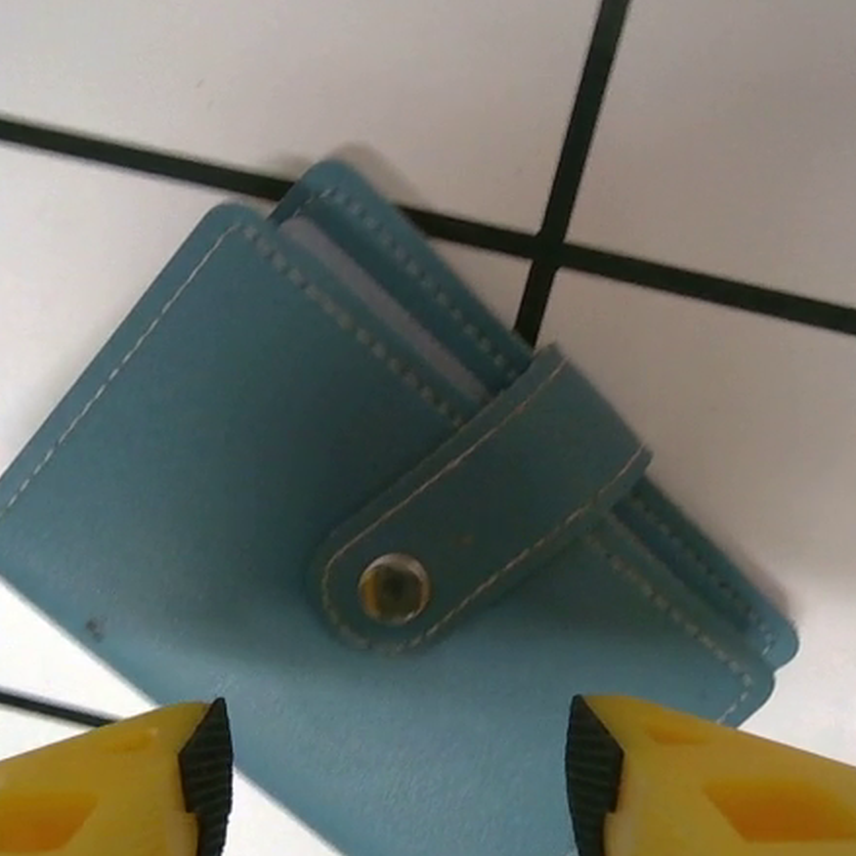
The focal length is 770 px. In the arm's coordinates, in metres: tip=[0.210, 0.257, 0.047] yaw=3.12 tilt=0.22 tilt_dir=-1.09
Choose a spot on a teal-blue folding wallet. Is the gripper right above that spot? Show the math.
Teal-blue folding wallet: at (317, 503)
Going straight down, the gripper lands at: (409, 661)
Offset right in the image ≈ -0.013 m
Offset up in the image ≈ 0.023 m
Image right, in the arm's axes = (cos(yaw), sin(yaw)) = (cos(3.12), sin(3.12)) = (-1.000, 0.022)
Image up, in the arm's axes = (-sin(yaw), cos(yaw)) = (-0.022, -1.000)
Move = offset right · image right + offset up · image up = -0.013 · (-1.000, 0.022) + 0.023 · (-0.022, -1.000) = (0.012, -0.023) m
Target = tip + move = (0.210, 0.257) + (0.012, -0.023) = (0.222, 0.234) m
Distance to move = √(0.012² + (-0.023)²) = 0.026 m
Lined up (within 0.02 m)? 0.026 ≥ 0.02, so no
